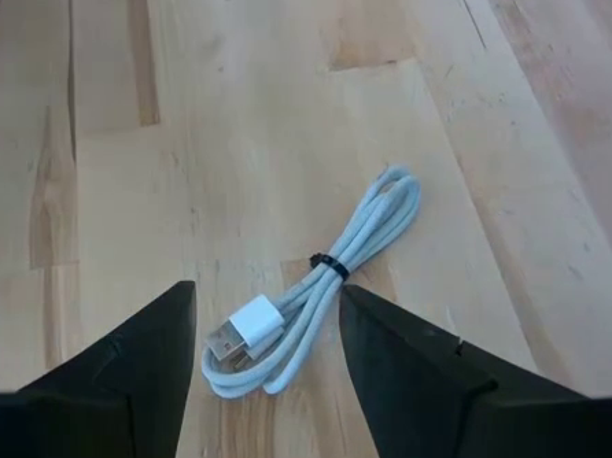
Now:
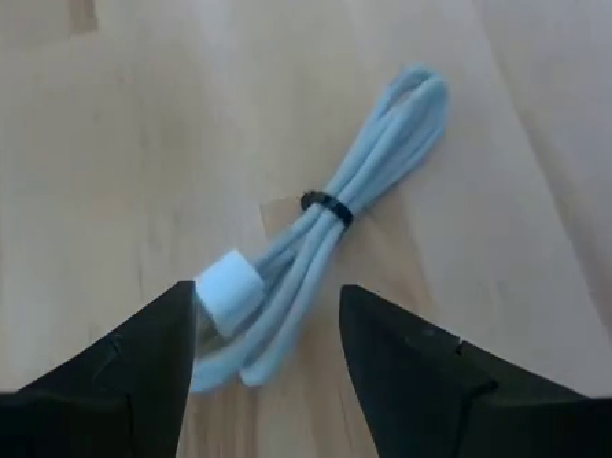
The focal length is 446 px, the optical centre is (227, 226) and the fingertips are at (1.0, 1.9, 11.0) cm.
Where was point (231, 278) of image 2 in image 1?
[258, 315]
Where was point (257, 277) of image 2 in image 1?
[278, 314]
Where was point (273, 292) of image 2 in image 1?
[289, 327]
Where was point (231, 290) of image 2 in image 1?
[258, 323]
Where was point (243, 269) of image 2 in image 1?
[267, 308]
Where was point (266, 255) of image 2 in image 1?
[285, 299]
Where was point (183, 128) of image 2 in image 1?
[222, 201]
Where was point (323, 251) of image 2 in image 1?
[326, 298]
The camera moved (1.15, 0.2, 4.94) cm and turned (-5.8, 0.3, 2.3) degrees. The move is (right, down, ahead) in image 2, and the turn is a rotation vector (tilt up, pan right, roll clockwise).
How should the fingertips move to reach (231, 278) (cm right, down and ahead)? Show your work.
Same point in image 1: (258, 315)
Lens distortion: small
With the camera's turn undone = (258, 315) rotated by (5.8, -0.3, -2.3) degrees = (258, 268)
Shift in x = 258 - 231 = 27 px
Pixels from centre = 258 - 227 = 31 px
Depth = (focal length × move right - pixels from centre × move ahead) / shift = (446 × 1.15 - 31 × 4.94) / 27 = (512.9 - 153.14) / 27 = 359.76 / 27 = 13.3 cm
Right of the camera = (x - centre x) × depth / focal length = (231 - 227) × 13.3 / 446 = 0.1 cm
Down from the camera = (y - centre y) × depth / focal length = (278 - 226) × 13.3 / 446 = 1.6 cm
Offset = (right, down, depth) - fingertips = (0.1, 1.6, 13.3) - (1.0, 1.9, 11.0) = (-0.9, -0.3, 2.3) cm
Would closing now pinch that exact spot? no
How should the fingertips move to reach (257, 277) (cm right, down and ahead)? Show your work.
Same point in image 1: (278, 314)
Lens distortion: small
With the camera's turn undone = (278, 314) rotated by (5.8, -0.3, -2.3) degrees = (277, 266)
Shift in x = 277 - 257 = 20 px
Pixels from centre = 277 - 227 = 50 px
Depth = (focal length × move right - pixels from centre × move ahead) / shift = (446 × 1.15 - 50 × 4.94) / 20 = (512.9 - 247) / 20 = 265.9 / 20 = 13.3 cm
Right of the camera = (x - centre x) × depth / focal length = (257 - 227) × 13.3 / 446 = 0.9 cm
Down from the camera = (y - centre y) × depth / focal length = (277 - 226) × 13.3 / 446 = 1.5 cm
Offset = (right, down, depth) - fingertips = (0.9, 1.5, 13.3) - (1.0, 1.9, 11.0) = (-0.1, -0.4, 2.3) cm
Would closing now pinch that exact spot? no
